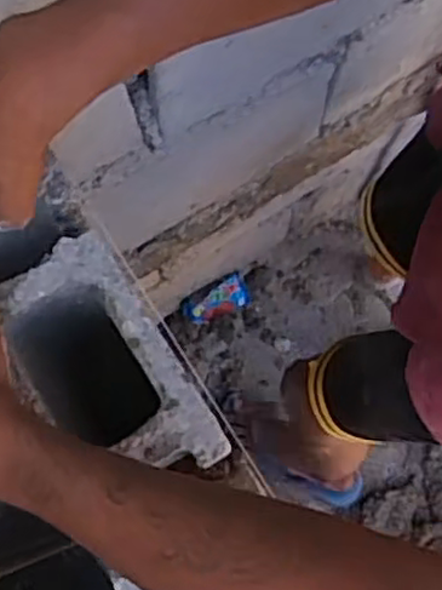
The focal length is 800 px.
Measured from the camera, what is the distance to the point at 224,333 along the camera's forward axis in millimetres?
1317

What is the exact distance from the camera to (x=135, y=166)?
684mm

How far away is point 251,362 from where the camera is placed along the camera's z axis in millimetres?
1318

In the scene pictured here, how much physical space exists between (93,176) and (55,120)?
0.314 m

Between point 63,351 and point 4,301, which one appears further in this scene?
point 63,351

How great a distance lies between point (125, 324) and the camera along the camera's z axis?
444mm

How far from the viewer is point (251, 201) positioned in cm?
95.7

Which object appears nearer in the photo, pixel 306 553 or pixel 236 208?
pixel 306 553

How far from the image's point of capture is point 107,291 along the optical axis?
1.467ft

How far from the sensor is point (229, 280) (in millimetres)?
1296

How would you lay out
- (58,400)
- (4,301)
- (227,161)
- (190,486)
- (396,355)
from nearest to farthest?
(190,486) < (4,301) < (58,400) < (396,355) < (227,161)

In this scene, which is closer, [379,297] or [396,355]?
[396,355]

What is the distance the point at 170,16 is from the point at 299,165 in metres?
0.620

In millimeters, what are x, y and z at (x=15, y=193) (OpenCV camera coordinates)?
(-97, -48, 375)

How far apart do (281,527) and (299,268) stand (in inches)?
40.33

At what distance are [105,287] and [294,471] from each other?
886 millimetres

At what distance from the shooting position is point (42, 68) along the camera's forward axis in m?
0.341

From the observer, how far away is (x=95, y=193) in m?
0.684

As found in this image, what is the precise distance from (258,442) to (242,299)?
234mm

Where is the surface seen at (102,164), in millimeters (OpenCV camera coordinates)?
(-97, -107, 652)

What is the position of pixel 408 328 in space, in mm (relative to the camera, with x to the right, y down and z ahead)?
(149, 27, 634)

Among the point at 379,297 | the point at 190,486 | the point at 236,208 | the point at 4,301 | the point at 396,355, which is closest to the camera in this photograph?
the point at 190,486

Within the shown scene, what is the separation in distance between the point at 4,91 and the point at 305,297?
1.031 metres
